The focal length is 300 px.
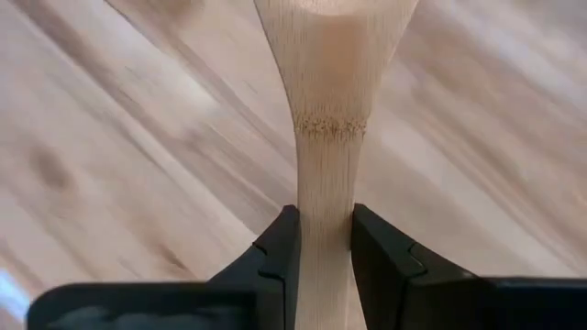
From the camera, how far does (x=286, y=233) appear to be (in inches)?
3.17

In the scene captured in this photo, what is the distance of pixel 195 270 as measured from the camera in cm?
17.9

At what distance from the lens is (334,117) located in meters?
0.087

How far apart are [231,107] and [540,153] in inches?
6.74

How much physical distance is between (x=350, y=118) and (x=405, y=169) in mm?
88

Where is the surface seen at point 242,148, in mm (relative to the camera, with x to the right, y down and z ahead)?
(-34, -10, 178)

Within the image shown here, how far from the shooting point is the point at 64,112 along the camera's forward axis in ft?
0.654

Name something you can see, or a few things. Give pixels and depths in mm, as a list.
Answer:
- pale wooden spoon (323, 110): 86 mm

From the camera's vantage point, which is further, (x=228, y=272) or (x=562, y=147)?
(x=562, y=147)

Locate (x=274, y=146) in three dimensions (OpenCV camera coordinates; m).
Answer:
(-0.014, -0.011, 0.175)

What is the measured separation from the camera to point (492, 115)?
15.7 cm

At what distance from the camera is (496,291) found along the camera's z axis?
0.036 m

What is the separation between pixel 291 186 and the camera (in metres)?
0.172

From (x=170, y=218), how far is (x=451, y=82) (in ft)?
0.598

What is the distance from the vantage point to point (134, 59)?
19.3 cm

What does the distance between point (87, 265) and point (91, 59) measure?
0.450 ft

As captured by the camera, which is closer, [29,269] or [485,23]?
[485,23]

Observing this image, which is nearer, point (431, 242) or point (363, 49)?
point (363, 49)
